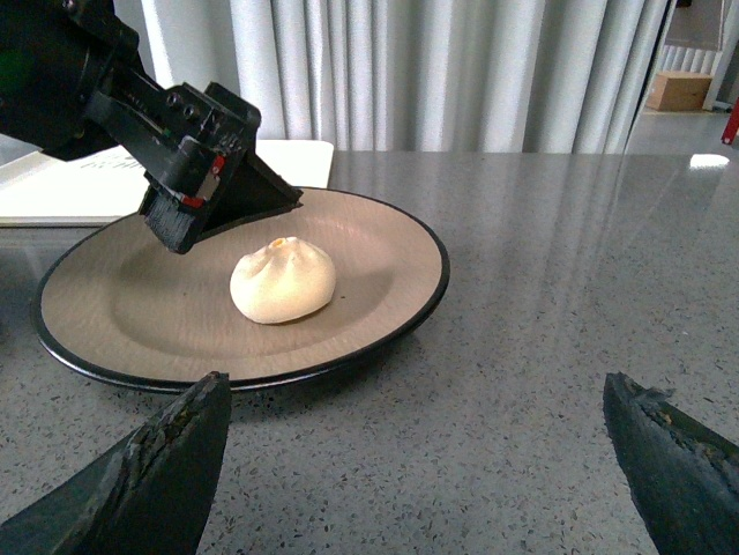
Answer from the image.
### From the camera's view, which side of the gripper, right or left, is opposite the side the cream-white bun is on?
right

### After the wrist spins the camera 360 degrees about its viewing axis, where does the plate near (x=136, y=315) appear, left or right?
left

